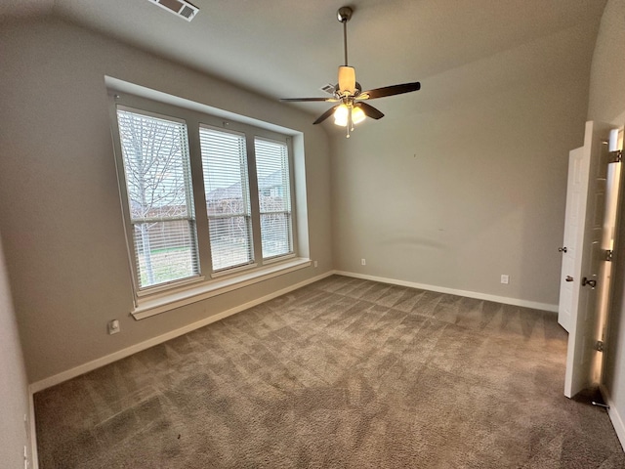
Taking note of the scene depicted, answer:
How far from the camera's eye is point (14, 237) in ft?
6.71

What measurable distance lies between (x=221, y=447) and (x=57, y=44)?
3329mm

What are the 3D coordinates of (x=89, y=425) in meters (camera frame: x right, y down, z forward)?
(-1.54, 1.32, 1.82)

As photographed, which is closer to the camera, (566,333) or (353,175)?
(566,333)

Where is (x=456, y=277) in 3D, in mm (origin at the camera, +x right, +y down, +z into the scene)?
(2209, 651, 4023)

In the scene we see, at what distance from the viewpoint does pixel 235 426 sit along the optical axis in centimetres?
177

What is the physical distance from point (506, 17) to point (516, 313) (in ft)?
10.5

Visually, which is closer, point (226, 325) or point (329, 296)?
point (226, 325)

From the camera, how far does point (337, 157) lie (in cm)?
507

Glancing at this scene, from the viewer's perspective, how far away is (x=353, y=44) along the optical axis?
2.65m

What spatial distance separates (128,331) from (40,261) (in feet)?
3.25

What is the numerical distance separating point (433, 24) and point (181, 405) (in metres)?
3.85

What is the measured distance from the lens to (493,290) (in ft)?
12.3

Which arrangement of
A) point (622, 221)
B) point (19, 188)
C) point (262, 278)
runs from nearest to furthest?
point (622, 221) < point (19, 188) < point (262, 278)

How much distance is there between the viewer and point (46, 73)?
215cm

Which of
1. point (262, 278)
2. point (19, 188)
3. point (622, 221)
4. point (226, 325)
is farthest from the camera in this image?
point (262, 278)

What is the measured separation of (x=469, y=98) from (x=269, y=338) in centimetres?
405

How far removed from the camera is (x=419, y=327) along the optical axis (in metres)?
3.04

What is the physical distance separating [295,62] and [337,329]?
3079 mm

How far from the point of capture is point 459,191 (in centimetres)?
387

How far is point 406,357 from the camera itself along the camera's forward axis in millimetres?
2482

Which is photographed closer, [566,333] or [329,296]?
[566,333]

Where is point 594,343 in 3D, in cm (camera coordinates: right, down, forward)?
(210, 81, 196)
